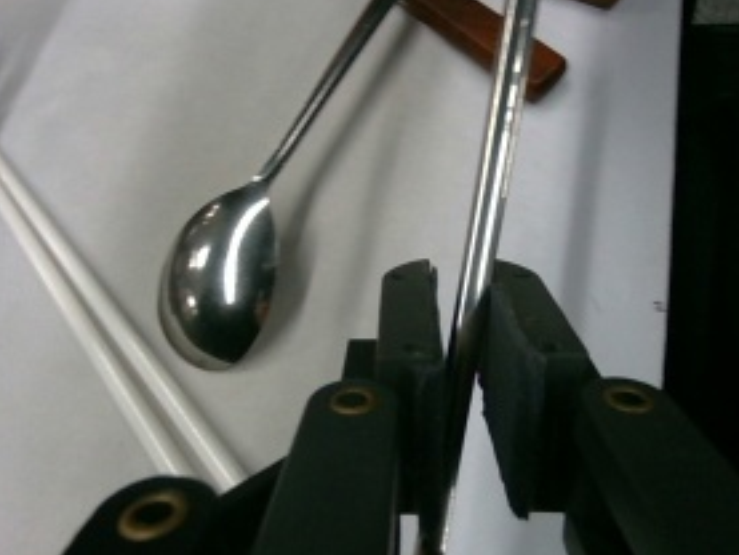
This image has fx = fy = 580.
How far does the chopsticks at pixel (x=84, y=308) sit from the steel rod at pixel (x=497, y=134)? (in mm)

They're about 145 mm apart.

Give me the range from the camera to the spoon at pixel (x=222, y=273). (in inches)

Roughly 6.4 in from the viewpoint.

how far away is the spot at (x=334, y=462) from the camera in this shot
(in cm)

Approximately 6.1 cm.

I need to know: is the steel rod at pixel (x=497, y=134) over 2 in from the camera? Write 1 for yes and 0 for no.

1

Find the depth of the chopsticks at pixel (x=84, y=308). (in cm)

The depth is 18.0 cm.

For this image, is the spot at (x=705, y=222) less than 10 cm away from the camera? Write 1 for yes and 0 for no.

0

